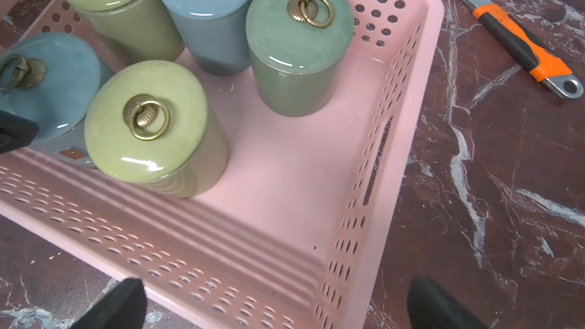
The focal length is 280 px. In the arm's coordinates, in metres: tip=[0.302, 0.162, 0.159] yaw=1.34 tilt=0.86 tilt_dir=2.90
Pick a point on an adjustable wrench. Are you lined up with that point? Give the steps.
Adjustable wrench: at (504, 25)
Where the gripper would land, going straight down: (275, 272)
Gap right in the image ≈ 0.236 m
Gap up in the image ≈ 0.217 m
Image right, in the arm's axes = (cos(yaw), sin(yaw)) = (cos(1.34), sin(1.34)) = (0.229, 0.973)
Image up, in the arm's axes = (-sin(yaw), cos(yaw)) = (-0.973, 0.229)
Move = gap right × image right + gap up × image up = 0.236 × (0.229, 0.973) + 0.217 × (-0.973, 0.229) = (-0.157, 0.279) m
Target = tip + move = (0.302, 0.162) + (-0.157, 0.279) = (0.145, 0.441) m
Length of the move = √((-0.157)² + 0.279²) = 0.320 m
Lined up (within 0.02 m)? 0.320 ≥ 0.02, so no
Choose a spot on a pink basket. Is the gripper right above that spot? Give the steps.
Pink basket: at (432, 16)
Where the gripper would land, going straight down: (275, 272)
Gap right in the image ≈ 0.116 m
Gap up in the image ≈ 0.165 m
Image right, in the arm's axes = (cos(yaw), sin(yaw)) = (cos(1.34), sin(1.34)) = (0.229, 0.973)
Image up, in the arm's axes = (-sin(yaw), cos(yaw)) = (-0.973, 0.229)
Move = gap right × image right + gap up × image up = 0.116 × (0.229, 0.973) + 0.165 × (-0.973, 0.229) = (-0.134, 0.151) m
Target = tip + move = (0.302, 0.162) + (-0.134, 0.151) = (0.168, 0.313) m
Length of the move = √((-0.134)² + 0.151²) = 0.202 m
Lined up (within 0.02 m)? 0.202 ≥ 0.02, so no
